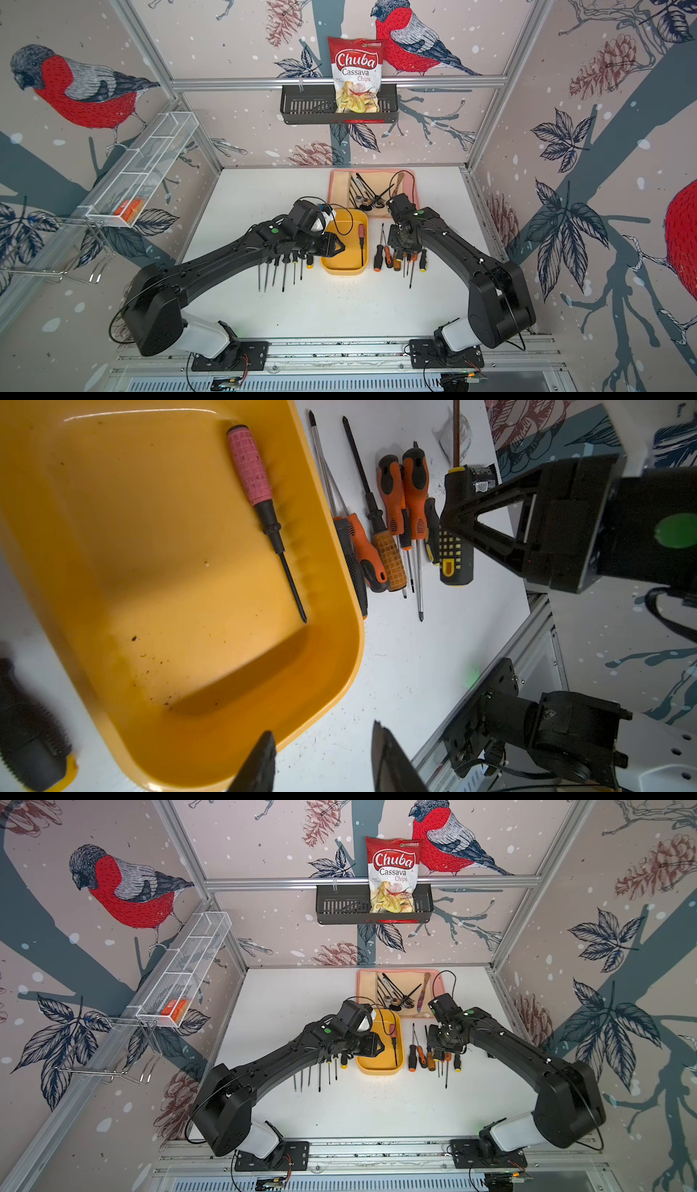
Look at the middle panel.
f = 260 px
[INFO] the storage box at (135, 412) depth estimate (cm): 18
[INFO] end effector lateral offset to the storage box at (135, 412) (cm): left by 13
